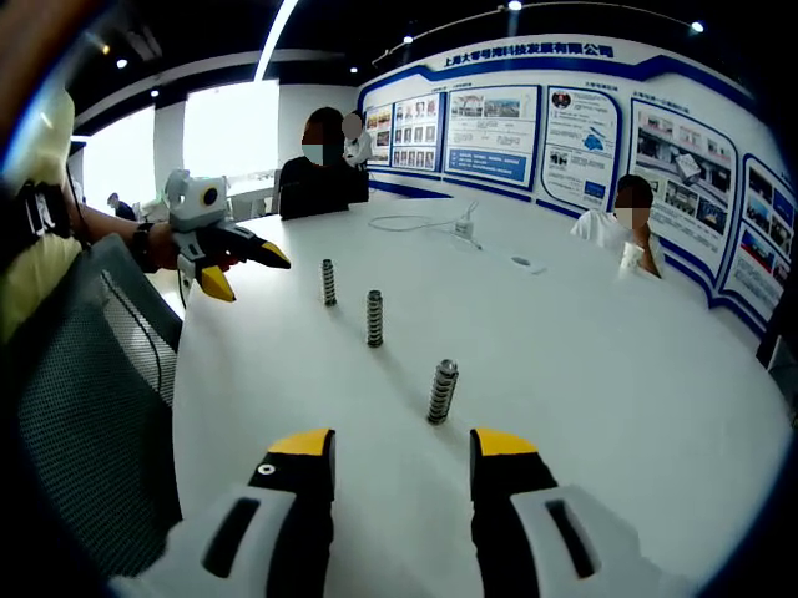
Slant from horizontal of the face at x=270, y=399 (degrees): 0°
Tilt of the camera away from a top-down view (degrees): 60°
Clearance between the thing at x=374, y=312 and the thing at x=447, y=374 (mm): 91 mm
